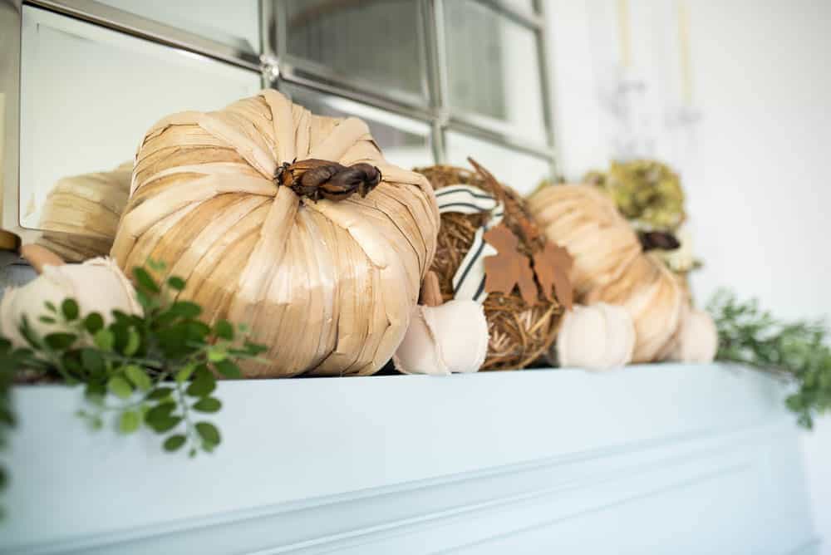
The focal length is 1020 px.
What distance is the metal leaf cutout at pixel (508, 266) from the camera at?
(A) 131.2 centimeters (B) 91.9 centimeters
(B) 91.9 centimeters
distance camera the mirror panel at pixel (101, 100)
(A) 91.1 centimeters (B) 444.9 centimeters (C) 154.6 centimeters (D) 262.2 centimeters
(A) 91.1 centimeters
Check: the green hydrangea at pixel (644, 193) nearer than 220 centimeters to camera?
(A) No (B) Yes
(B) Yes
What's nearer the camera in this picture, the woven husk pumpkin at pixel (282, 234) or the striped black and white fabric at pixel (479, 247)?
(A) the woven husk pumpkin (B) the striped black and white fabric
(A) the woven husk pumpkin
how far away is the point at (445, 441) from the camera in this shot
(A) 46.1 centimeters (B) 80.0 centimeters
(B) 80.0 centimeters
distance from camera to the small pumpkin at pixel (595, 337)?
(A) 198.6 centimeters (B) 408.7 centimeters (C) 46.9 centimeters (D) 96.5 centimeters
(D) 96.5 centimeters
